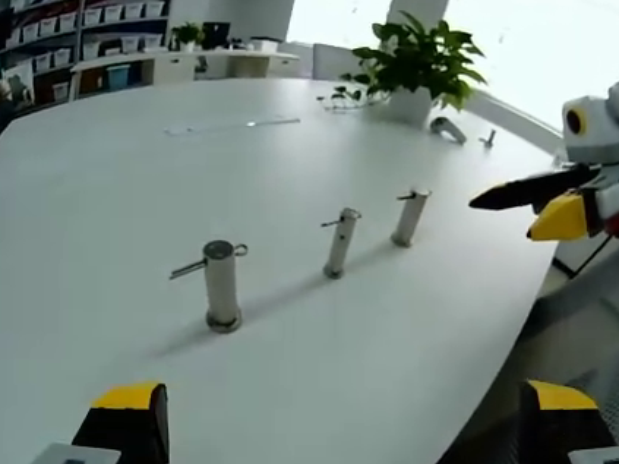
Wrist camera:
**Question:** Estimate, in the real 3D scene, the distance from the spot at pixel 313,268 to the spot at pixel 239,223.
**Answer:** 9.5 centimeters

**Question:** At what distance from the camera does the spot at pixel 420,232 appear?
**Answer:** 35.6 centimeters

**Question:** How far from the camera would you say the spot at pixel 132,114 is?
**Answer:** 58.6 centimeters

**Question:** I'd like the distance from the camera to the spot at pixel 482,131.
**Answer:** 120.3 centimeters

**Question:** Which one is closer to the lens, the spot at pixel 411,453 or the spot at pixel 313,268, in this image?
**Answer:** the spot at pixel 411,453

